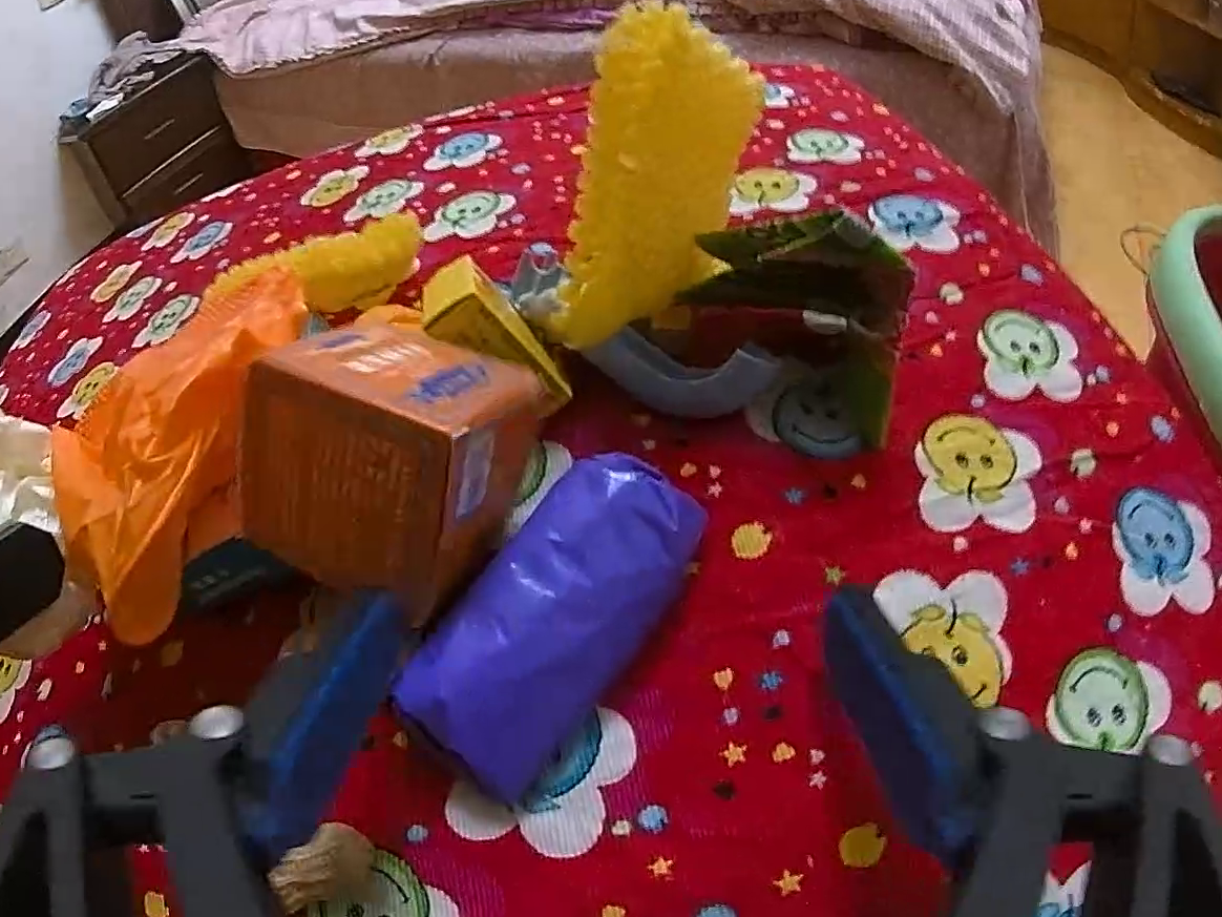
<question>In this image, is the purple plastic wrapper near [566, 604] narrower than 0.6 inches?</question>
<answer>No</answer>
